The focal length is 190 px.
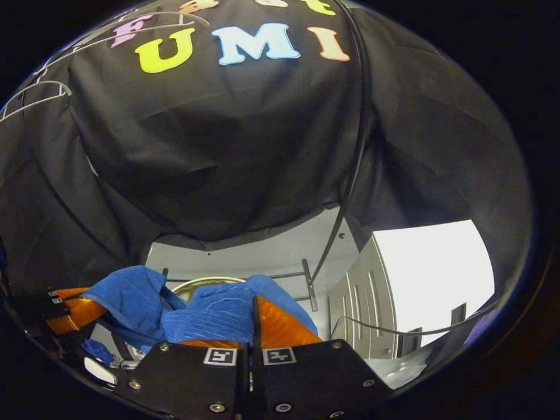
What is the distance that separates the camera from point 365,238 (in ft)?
3.678

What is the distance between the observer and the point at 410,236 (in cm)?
43.4

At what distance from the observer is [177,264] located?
3.124 ft

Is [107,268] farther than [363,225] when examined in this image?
No

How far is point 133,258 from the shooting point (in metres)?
0.866

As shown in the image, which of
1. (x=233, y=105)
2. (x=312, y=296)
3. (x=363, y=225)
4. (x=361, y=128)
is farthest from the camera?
(x=363, y=225)

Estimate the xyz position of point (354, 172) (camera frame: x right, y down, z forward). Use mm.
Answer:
(174, -98, 401)

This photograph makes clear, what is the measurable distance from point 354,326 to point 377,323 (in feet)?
0.508

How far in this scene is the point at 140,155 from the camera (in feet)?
2.267

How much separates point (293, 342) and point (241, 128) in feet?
2.716

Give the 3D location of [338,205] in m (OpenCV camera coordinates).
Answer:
(0.429, -0.037, 1.313)

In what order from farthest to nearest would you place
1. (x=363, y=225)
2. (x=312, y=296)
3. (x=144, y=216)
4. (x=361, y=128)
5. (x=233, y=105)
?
1. (x=363, y=225)
2. (x=144, y=216)
3. (x=312, y=296)
4. (x=233, y=105)
5. (x=361, y=128)

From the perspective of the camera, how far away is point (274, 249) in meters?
1.061

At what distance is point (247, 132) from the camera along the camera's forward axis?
2.448 ft

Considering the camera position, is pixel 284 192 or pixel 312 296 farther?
pixel 284 192

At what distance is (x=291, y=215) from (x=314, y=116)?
2.192ft

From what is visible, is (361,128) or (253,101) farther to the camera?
(253,101)

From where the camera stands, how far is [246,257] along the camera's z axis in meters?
1.020

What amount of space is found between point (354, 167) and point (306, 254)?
757mm

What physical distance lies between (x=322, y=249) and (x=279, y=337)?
1030mm

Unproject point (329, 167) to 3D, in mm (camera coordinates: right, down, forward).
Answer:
(292, -280, 1037)

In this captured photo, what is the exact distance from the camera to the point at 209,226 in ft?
3.384

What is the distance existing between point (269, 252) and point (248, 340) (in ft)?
3.237
